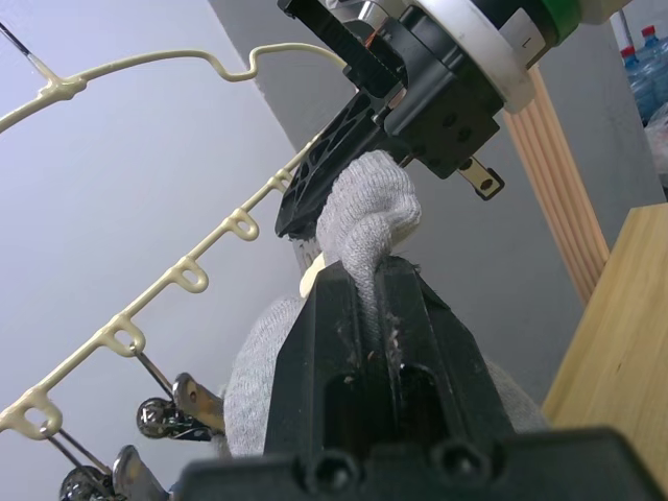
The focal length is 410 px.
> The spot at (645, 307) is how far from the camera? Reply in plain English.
In this image, the depth of the spot at (645, 307) is roughly 34.5 cm.
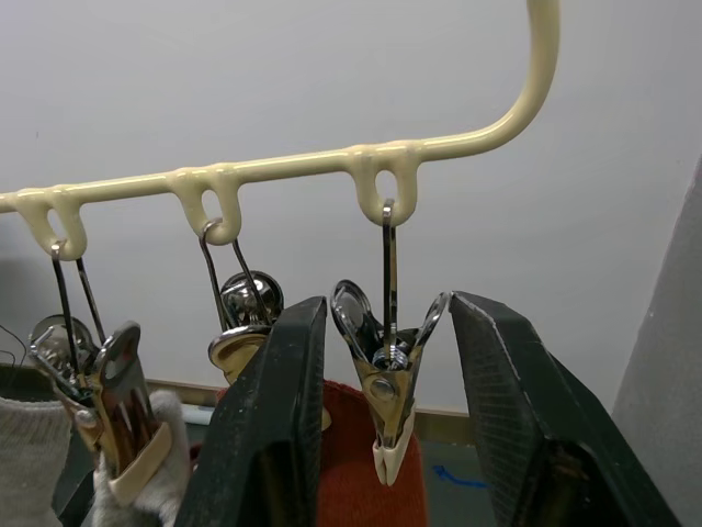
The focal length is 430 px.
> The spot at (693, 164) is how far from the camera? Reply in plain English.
In this image, the depth of the spot at (693, 164) is roughly 68.5 cm.
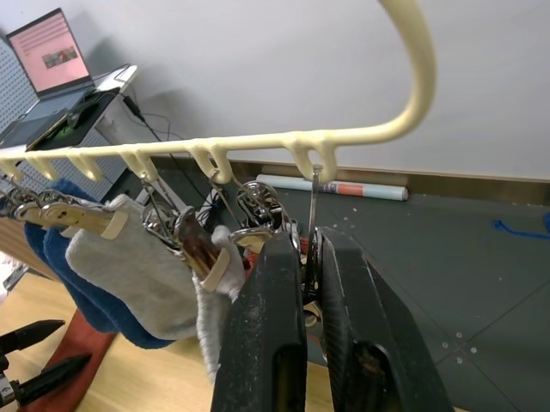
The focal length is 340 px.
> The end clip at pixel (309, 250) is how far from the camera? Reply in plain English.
In this image, the depth of the end clip at pixel (309, 250) is roughly 9.5 cm.
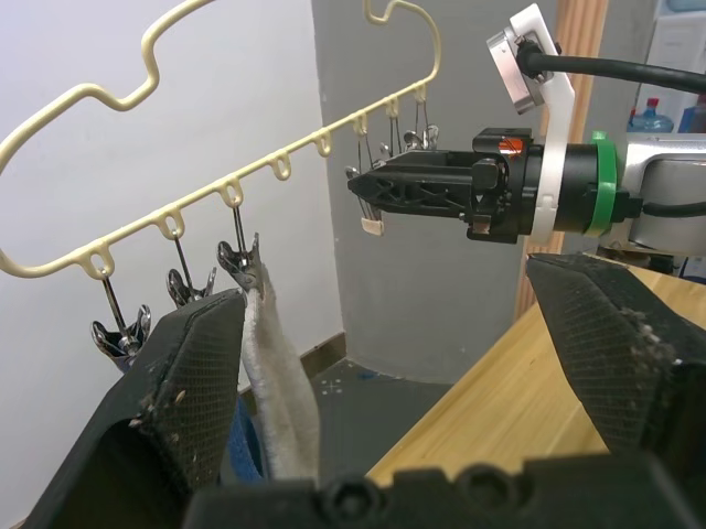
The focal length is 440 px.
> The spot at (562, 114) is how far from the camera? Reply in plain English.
In this image, the depth of the spot at (562, 114) is roughly 20.0 cm.
